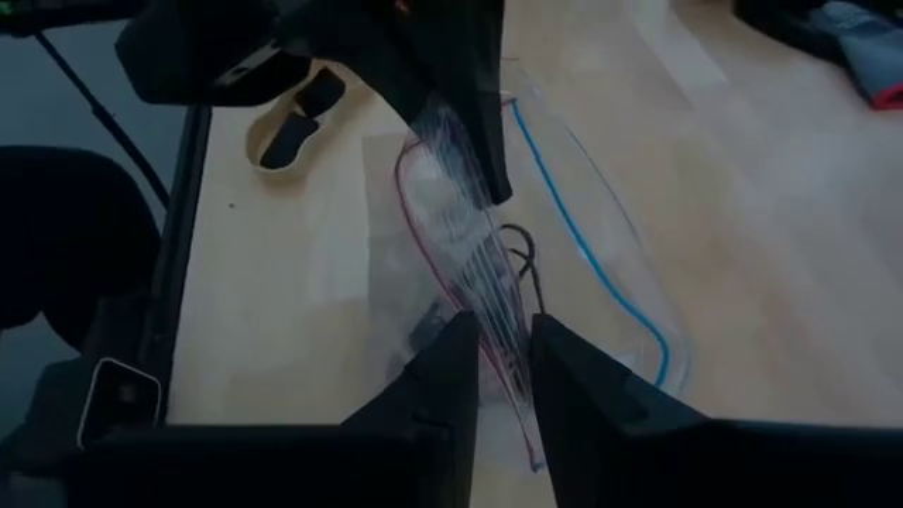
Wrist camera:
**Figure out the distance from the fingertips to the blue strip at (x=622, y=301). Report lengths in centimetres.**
17.8 cm

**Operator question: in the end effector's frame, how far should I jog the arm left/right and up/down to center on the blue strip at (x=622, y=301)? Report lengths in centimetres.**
right by 8.6 cm, then down by 6.1 cm

